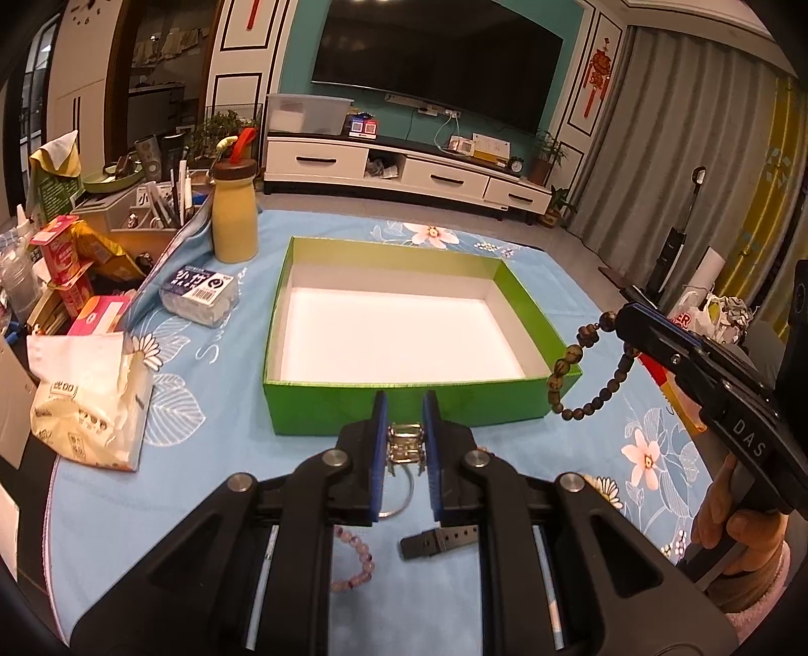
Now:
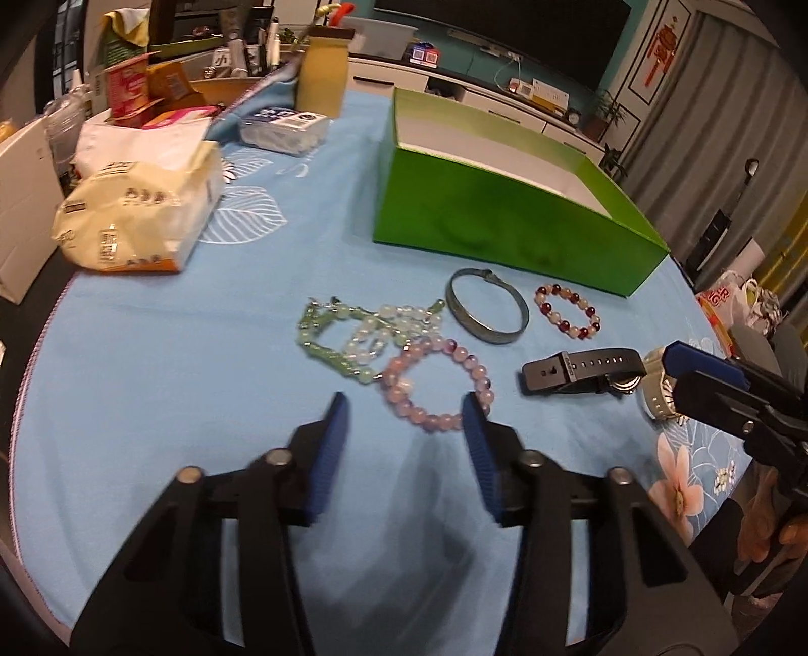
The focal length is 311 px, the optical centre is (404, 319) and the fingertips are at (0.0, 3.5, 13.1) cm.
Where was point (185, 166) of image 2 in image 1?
[114, 389]
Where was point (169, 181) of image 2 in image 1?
[106, 408]
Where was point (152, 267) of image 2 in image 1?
[114, 468]
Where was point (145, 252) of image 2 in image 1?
[106, 460]
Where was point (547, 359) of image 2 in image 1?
[422, 534]
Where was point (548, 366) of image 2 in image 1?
[423, 539]
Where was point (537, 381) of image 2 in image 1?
[414, 551]
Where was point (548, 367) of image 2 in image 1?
[423, 540]
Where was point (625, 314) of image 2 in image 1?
[541, 437]
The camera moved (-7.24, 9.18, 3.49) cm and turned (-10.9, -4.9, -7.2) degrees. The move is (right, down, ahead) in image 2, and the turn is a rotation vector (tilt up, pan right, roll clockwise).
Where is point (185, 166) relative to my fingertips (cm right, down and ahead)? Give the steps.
Same point in image 1: (114, 389)
Lens distortion: too large to triangulate
Depth ≈ 14.2 cm
Right of the camera ≈ -13.8 cm
Down from the camera ≈ -9.7 cm
From the fingertips = (right, down, depth) - fingertips = (-13.8, -9.7, 14.2) - (0.0, 3.5, 13.1) = (-13.8, -13.2, 1.1) cm
If I closed now, would that point be between the fingertips? no
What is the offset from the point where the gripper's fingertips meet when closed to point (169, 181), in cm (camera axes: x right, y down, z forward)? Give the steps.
Same point in image 1: (106, 408)
Lens distortion: too large to triangulate
Depth ≈ 13.3 cm
Right of the camera ≈ -14.1 cm
Down from the camera ≈ -8.3 cm
From the fingertips = (right, down, depth) - fingertips = (-14.1, -8.3, 13.3) - (0.0, 3.5, 13.1) = (-14.1, -11.8, 0.2) cm
If I closed now, would that point be between the fingertips? no
